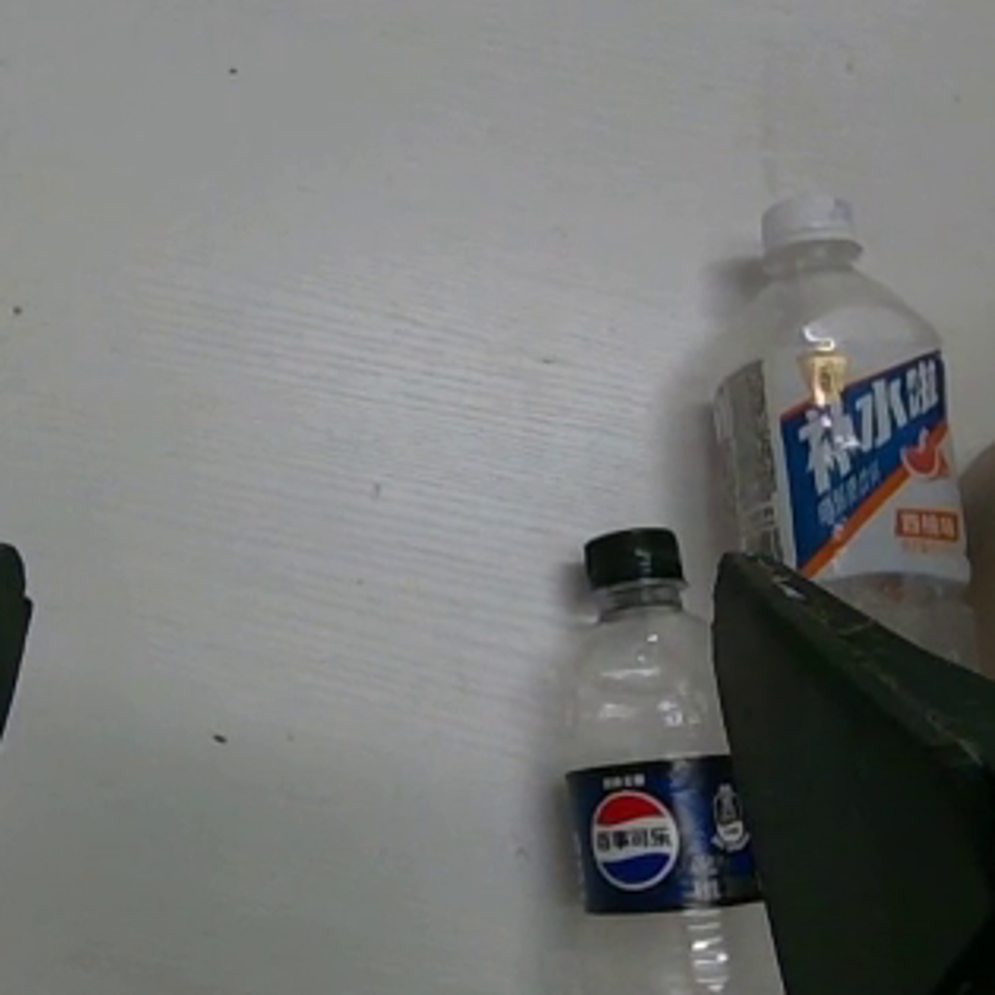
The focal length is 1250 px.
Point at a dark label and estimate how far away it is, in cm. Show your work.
Location: (664, 844)
Edges: (653, 763), (672, 911)
Size in pixels = √((672 − 653)² + (911 − 763)²) = 149 px
Actual size ≈ 4.0 cm
Depth = focal length × actual size / size in pixels = 1250 × 4.0 / 149 = 33.6 cm
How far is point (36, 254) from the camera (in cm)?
42.1
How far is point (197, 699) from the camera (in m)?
0.393
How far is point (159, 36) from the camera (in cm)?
44.4
